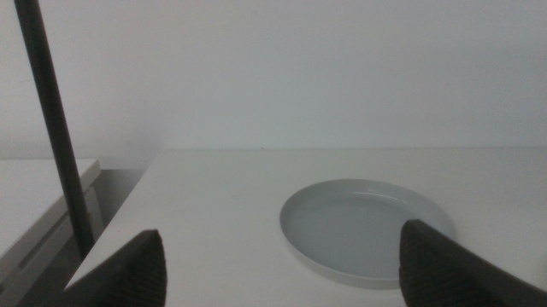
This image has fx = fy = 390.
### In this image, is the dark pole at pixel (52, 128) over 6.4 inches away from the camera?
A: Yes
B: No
A

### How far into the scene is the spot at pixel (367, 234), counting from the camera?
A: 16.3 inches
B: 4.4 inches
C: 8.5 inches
A

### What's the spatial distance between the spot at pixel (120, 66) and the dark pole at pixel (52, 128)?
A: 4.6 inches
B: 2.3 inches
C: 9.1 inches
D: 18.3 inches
C

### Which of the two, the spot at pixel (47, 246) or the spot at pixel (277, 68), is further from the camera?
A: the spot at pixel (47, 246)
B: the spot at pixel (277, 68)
B

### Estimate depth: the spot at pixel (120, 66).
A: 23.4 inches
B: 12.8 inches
A

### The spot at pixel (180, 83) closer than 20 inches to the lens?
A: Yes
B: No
B

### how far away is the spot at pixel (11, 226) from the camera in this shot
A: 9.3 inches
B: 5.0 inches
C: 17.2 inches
C

